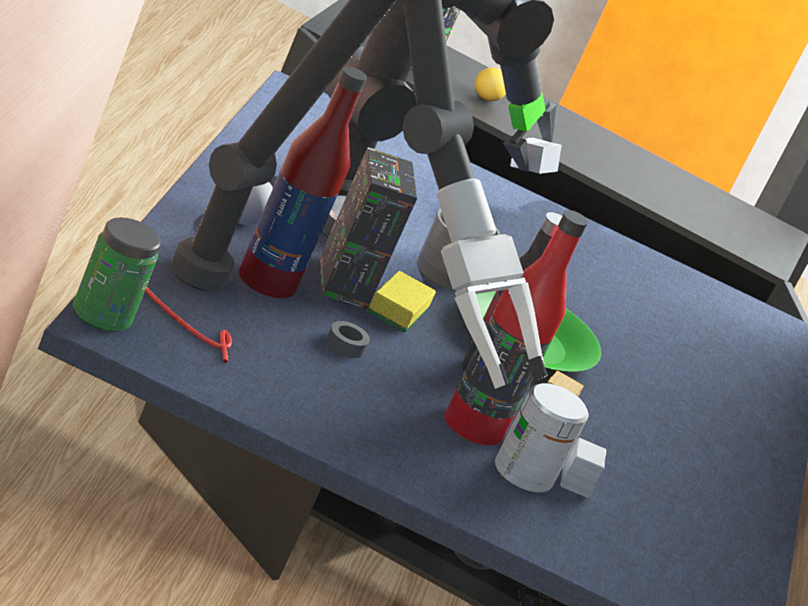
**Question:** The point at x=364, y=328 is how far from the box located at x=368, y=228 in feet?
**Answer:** 0.4

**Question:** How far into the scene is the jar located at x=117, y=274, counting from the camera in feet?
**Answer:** 8.5

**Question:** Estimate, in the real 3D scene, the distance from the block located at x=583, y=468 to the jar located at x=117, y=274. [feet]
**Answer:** 1.9

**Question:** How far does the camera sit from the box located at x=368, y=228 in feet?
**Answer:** 9.4

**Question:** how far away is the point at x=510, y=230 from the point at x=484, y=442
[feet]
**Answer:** 2.0

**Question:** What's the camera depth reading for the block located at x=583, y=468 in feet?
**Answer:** 8.9

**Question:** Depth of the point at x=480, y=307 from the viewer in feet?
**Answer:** 9.9

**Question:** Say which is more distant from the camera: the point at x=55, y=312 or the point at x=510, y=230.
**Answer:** point at x=55, y=312

